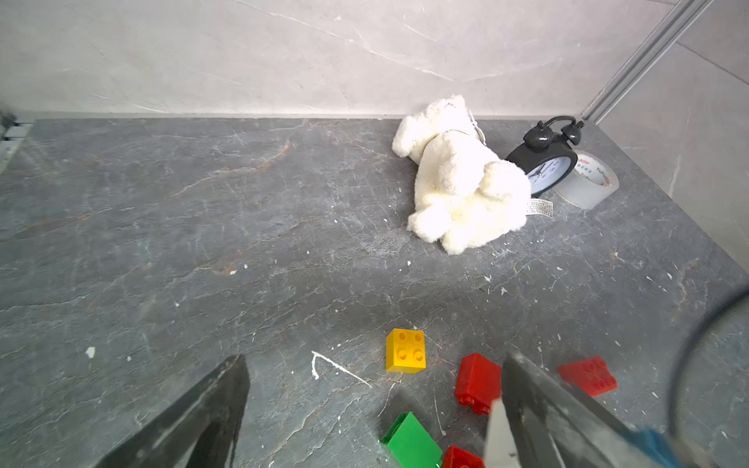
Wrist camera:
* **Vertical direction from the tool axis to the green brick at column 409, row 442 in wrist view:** Down.
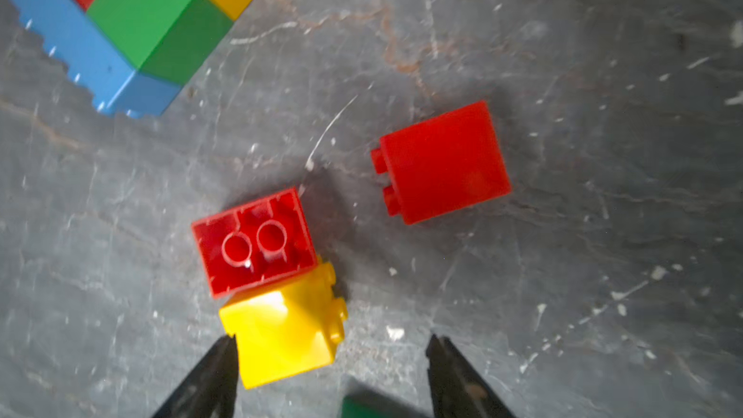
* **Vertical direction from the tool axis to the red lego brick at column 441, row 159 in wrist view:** Up.
